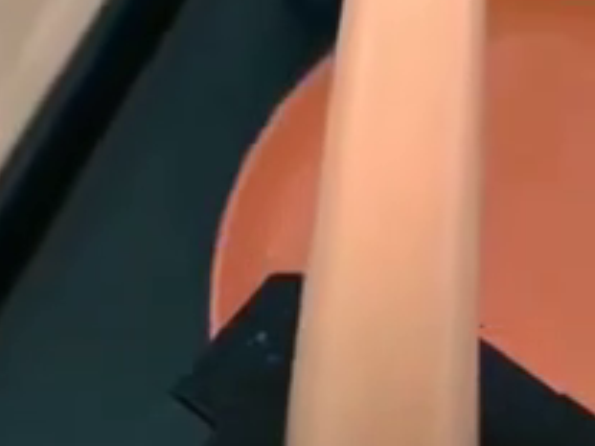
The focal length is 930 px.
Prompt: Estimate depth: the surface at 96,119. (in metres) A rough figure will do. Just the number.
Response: 0.36

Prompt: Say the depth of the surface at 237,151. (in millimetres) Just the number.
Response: 353

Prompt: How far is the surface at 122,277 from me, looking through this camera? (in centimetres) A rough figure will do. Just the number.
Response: 33

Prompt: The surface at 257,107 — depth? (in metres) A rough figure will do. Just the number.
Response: 0.36

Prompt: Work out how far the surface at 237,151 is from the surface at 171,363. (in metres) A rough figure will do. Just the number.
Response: 0.08

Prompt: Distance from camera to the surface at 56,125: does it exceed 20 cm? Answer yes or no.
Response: yes

